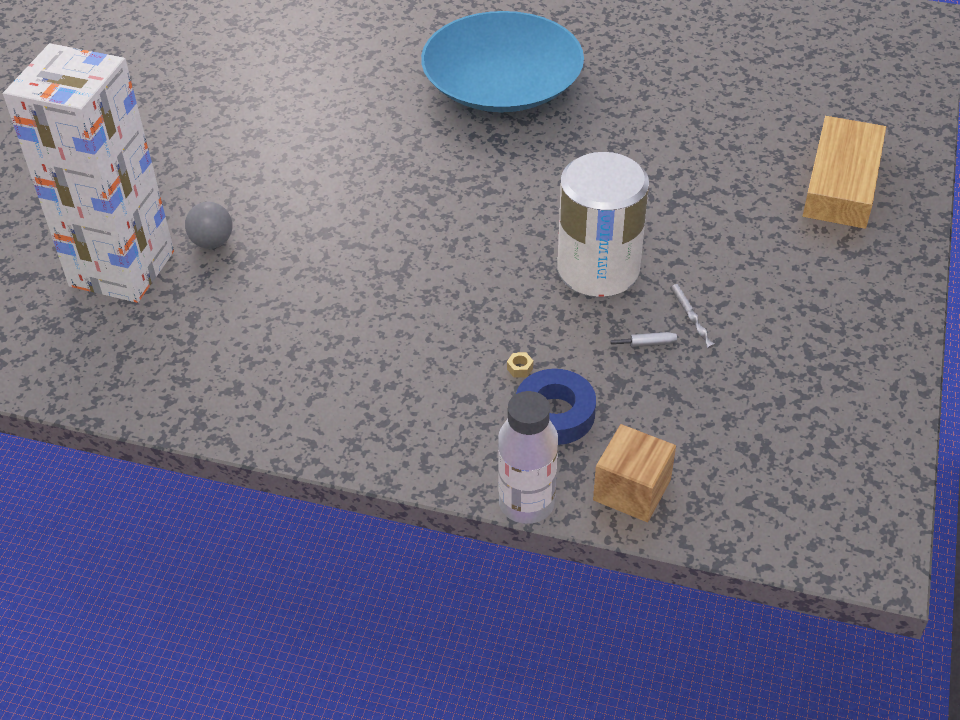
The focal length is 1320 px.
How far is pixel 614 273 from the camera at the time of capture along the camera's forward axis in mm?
1144

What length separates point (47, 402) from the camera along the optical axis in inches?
43.12

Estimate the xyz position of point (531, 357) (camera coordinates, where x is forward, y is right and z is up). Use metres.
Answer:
(1.122, 0.044, 0.002)

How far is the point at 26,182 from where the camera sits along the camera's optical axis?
1.286 m

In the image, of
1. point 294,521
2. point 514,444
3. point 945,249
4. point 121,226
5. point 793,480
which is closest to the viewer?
point 514,444

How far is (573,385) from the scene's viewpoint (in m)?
1.075

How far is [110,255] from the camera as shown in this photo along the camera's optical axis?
1.134 meters

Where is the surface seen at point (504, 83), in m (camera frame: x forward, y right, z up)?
(1.376, 0.026, 0.288)

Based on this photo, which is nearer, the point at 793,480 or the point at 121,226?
the point at 793,480

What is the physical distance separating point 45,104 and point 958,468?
58.49 inches

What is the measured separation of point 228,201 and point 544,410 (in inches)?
18.63

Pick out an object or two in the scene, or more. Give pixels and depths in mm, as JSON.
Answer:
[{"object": "plug", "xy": [648, 339], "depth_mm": 1121}]

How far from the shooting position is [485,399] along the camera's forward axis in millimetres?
1091

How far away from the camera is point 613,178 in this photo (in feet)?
3.635

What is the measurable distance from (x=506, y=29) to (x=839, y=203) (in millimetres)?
419

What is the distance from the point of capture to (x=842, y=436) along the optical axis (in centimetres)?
105.9

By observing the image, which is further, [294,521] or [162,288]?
[294,521]

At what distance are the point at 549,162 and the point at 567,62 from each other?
5.59 inches
